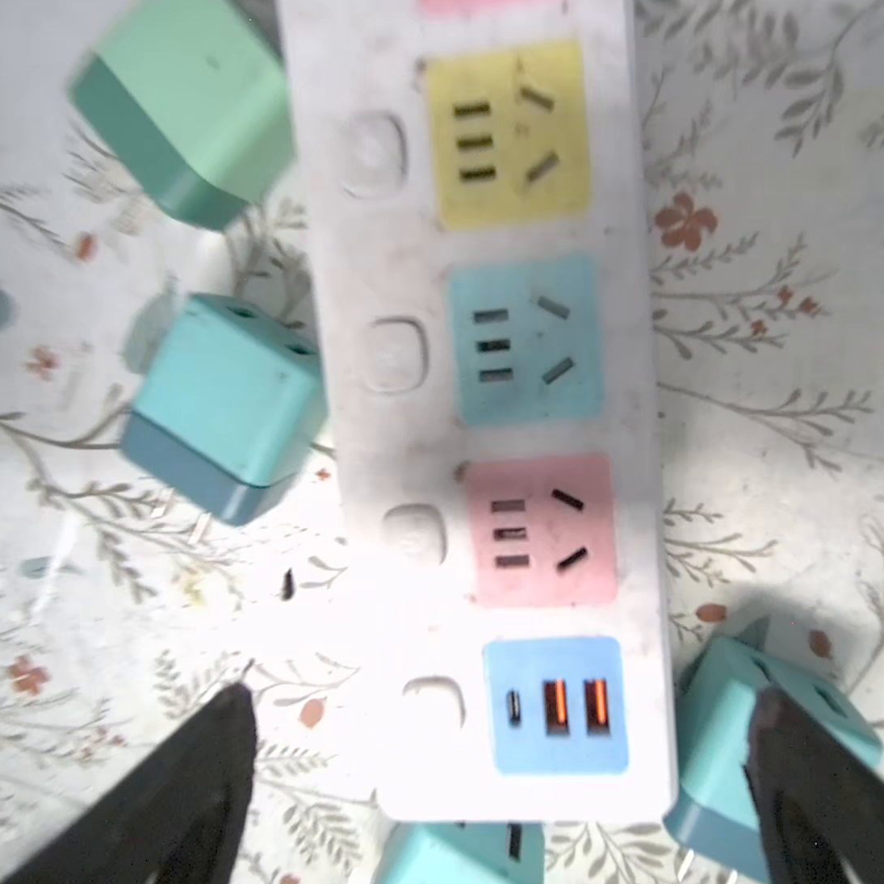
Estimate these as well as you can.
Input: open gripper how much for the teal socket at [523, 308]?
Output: 34 millimetres, roughly.
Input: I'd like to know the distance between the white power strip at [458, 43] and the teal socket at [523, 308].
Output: 55 millimetres or so.
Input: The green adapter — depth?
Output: Approximately 128 millimetres.
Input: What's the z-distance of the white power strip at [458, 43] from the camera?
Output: Roughly 117 millimetres.
